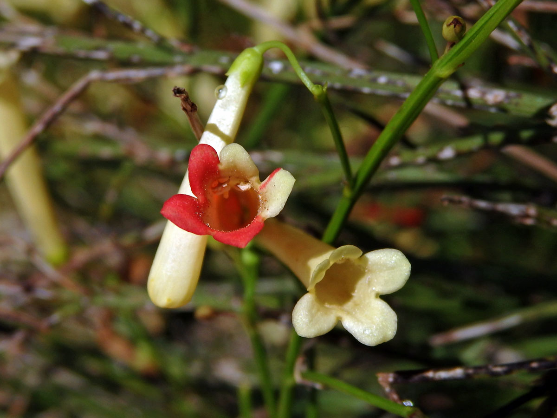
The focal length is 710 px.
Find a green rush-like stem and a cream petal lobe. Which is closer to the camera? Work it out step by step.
Green rush-like stem: at (281, 70), depth ≈ 8.6 cm
Cream petal lobe: at (371, 322), depth ≈ 6.3 cm
Comparison: 6.3 < 8.6
Closer to the camera: cream petal lobe
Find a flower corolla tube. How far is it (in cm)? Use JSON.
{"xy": [176, 239], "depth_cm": 6.6}
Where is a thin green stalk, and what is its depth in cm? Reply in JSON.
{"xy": [319, 98], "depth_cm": 5.9}
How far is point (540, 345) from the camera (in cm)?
11.0
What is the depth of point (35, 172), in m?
0.116
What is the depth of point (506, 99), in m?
0.075
